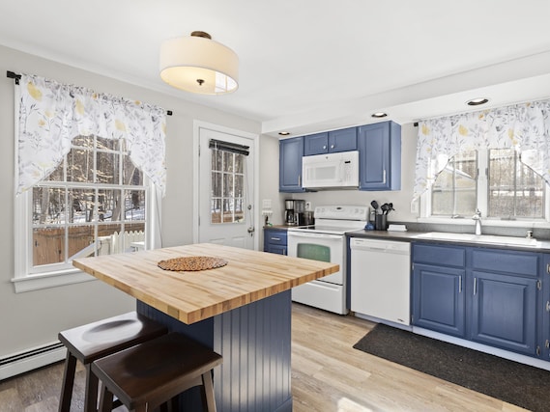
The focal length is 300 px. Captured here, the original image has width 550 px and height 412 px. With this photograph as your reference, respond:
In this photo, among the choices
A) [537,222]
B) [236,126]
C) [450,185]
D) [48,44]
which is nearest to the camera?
[48,44]

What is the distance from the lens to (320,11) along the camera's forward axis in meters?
1.70

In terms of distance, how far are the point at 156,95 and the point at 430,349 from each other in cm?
341

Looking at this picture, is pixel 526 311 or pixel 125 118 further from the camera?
pixel 125 118

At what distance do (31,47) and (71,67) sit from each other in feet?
0.86

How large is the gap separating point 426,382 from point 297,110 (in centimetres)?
289

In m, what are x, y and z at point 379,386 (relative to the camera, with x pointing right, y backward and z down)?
(0.71, -1.99, 1.22)

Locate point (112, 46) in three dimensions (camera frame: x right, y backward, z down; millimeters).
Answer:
(-1155, -2168, -1139)

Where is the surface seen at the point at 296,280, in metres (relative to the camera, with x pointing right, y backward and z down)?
(0.10, -1.32, 0.33)

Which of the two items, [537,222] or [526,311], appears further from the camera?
[537,222]

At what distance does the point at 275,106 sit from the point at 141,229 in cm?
193

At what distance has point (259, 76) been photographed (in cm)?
261

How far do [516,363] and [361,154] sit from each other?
233 centimetres

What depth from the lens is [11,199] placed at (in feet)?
7.11

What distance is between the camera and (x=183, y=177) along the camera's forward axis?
3.15 meters

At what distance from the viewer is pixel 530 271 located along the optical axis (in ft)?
7.05

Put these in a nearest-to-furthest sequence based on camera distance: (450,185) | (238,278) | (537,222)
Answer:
(238,278)
(537,222)
(450,185)

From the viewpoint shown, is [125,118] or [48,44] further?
[125,118]

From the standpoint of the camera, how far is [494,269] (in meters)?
2.31

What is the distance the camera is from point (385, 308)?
9.54 feet

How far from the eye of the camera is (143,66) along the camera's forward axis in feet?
8.08

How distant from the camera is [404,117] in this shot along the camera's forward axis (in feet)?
10.1

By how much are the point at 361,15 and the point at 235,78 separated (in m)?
0.86
